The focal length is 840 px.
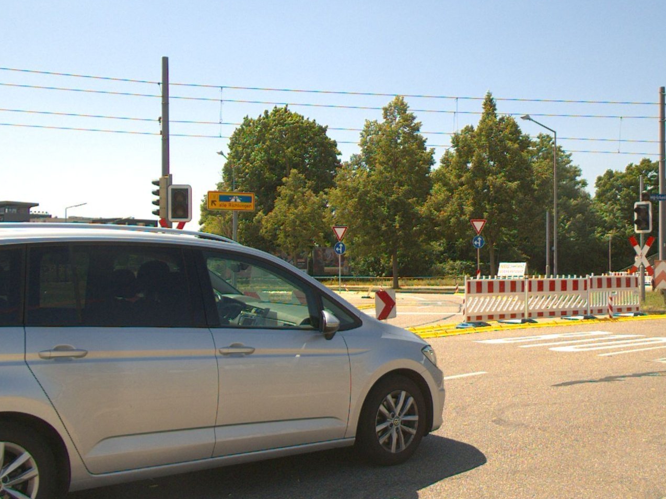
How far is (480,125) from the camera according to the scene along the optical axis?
5464cm

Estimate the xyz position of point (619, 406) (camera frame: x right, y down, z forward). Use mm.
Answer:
(2902, 1524, 8360)

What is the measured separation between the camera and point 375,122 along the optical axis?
61.9 meters

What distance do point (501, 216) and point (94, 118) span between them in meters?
32.3

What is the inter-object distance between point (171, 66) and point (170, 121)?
2.04 meters

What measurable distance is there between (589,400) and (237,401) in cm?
485

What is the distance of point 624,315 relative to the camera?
21.8 meters

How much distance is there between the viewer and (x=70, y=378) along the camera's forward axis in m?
4.66

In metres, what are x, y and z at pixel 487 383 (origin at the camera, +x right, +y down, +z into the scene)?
(1.85, 1.54, 10.02)

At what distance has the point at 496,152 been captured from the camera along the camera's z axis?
177 ft

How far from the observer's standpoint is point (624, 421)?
7.64 meters

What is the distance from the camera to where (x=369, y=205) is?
58336 mm

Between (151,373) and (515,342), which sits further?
(515,342)

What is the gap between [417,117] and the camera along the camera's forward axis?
62.3 meters

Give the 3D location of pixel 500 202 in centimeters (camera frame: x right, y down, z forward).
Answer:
(1102, -295, 5477)

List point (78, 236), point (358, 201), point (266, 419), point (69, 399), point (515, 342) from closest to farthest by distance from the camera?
point (69, 399) < point (78, 236) < point (266, 419) < point (515, 342) < point (358, 201)

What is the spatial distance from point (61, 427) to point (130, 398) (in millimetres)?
405

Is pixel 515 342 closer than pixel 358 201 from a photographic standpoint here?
Yes

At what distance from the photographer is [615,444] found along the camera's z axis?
6.89m

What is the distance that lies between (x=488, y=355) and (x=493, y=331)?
4321 millimetres

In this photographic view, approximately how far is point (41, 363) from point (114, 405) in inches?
17.7

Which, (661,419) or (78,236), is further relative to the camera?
(661,419)

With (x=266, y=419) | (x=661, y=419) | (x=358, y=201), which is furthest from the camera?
(x=358, y=201)
